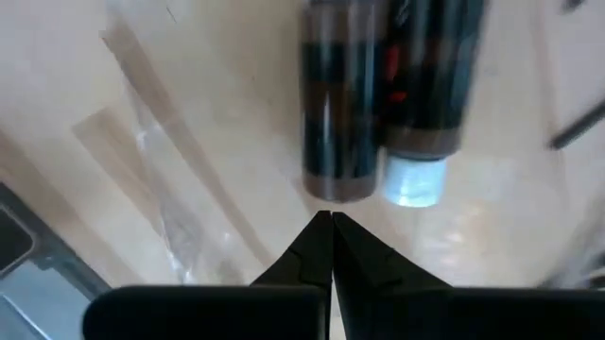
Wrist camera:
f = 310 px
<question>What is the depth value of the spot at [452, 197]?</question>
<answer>0.170 meters</answer>
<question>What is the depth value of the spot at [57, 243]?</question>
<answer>0.183 meters</answer>
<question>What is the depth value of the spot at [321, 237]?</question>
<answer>0.082 meters</answer>
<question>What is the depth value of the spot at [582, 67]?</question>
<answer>0.140 meters</answer>
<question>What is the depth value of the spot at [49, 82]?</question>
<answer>0.144 meters</answer>
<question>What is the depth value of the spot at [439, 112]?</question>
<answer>0.113 meters</answer>
